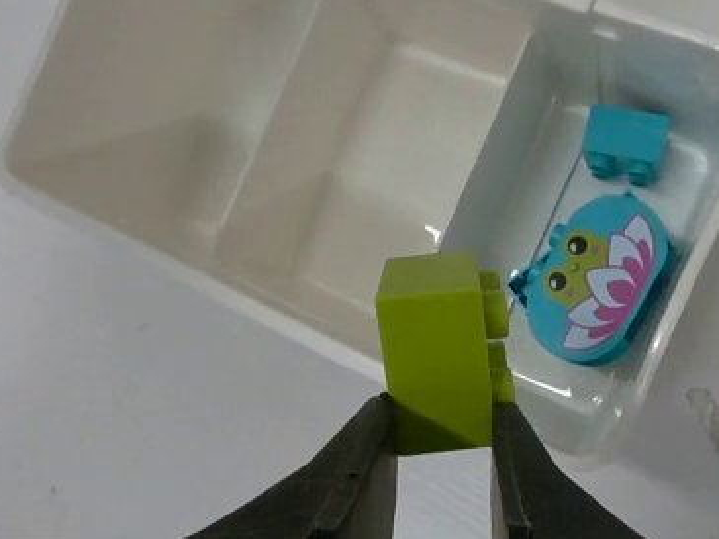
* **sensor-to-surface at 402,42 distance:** 36.7 centimeters
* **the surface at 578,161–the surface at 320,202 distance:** 12.3 centimeters
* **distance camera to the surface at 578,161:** 32.7 centimeters
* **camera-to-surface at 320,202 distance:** 37.4 centimeters
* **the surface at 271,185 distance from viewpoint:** 35.2 centimeters
